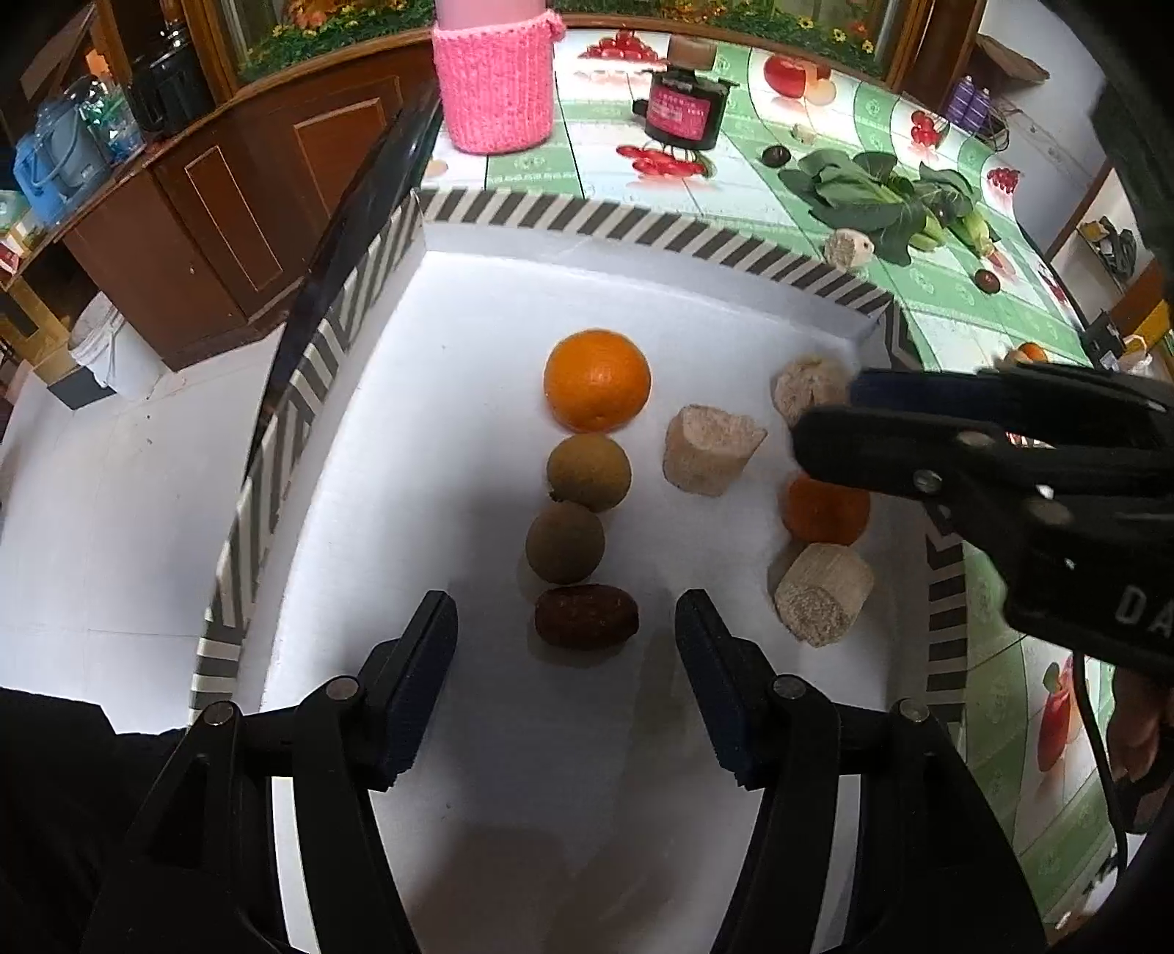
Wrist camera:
After mirroring the image top-to-bottom, which would appear higher, the dark jar or the dark red date? the dark red date
At a constant speed, which of the dark jar or the dark red date would the camera reach sooner if heading straight for it? the dark red date
